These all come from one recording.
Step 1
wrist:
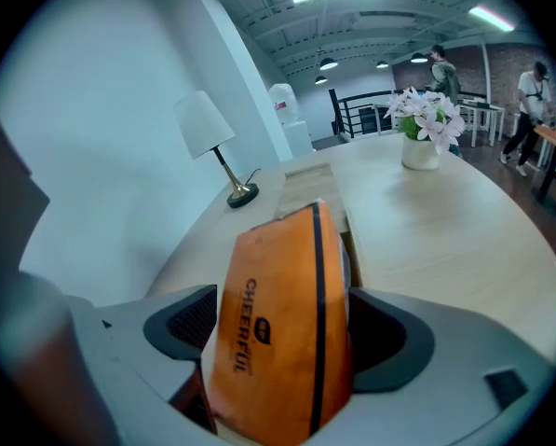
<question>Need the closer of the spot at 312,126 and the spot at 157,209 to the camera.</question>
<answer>The spot at 157,209</answer>
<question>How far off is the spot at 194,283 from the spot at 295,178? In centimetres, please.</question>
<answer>34.4 cm</answer>
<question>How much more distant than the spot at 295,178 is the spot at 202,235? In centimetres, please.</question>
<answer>14.6 cm</answer>
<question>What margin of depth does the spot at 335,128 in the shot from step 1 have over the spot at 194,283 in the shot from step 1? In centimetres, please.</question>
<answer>372.6 cm</answer>
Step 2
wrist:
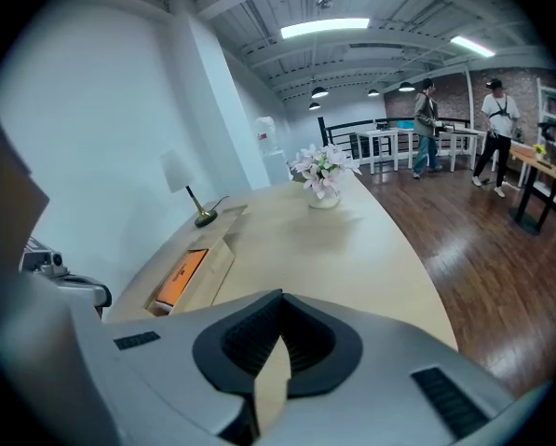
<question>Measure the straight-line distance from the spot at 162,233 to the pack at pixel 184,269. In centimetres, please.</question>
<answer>58.5 cm</answer>
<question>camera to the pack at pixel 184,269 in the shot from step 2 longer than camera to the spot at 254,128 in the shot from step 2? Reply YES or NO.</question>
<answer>NO</answer>
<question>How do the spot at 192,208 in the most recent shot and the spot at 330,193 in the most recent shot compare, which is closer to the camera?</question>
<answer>The spot at 330,193 in the most recent shot</answer>
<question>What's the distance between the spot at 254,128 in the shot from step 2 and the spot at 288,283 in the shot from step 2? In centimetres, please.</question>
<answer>179.6 cm</answer>
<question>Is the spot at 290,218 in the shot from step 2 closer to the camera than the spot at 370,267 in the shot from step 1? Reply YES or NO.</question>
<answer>NO</answer>
